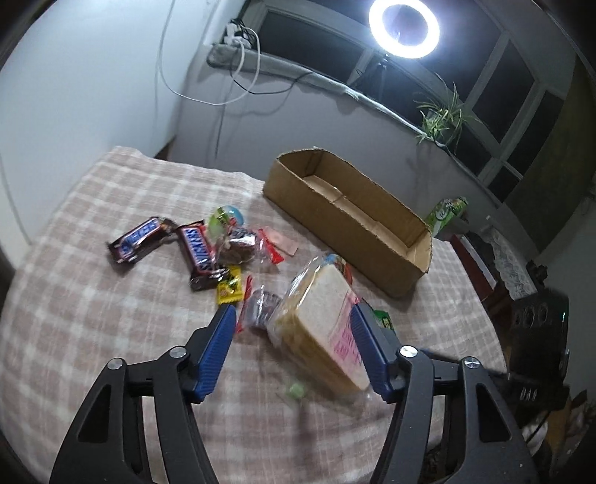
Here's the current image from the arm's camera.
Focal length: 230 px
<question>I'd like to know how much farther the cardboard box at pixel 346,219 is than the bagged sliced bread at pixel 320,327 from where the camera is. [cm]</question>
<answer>11.2</answer>
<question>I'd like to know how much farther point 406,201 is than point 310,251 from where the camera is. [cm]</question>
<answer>60.0</answer>
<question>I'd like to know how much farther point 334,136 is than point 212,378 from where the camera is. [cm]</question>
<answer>61.5</answer>
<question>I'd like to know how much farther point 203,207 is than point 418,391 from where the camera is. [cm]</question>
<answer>22.0</answer>
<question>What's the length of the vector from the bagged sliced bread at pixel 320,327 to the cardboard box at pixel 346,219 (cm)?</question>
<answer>15.1</answer>
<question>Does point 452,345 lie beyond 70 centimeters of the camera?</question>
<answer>No.</answer>
